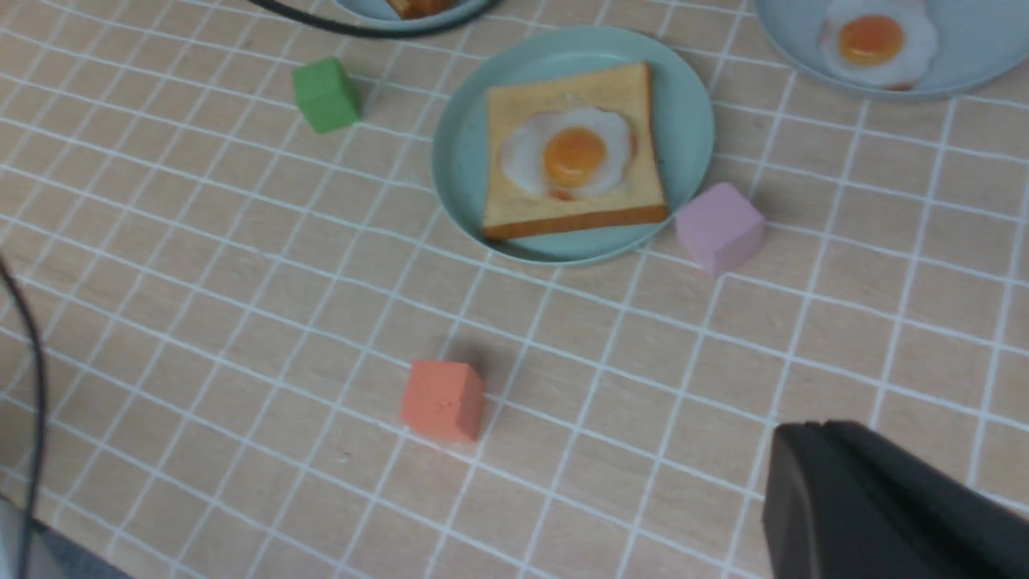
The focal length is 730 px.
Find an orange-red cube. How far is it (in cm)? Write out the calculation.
Pixel: (444, 401)
Endpoints: (404, 395), (484, 406)
Size in pixels = sqrt((484 - 404)^2 + (406 - 395)^2) = 81 px
Actual size ≈ 4.8 cm
Depth = focal length * actual size / size in pixels = 730 * 4.8 / 81 = 43.3 cm
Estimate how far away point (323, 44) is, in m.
0.603
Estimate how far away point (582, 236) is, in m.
0.466
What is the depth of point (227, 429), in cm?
47.3
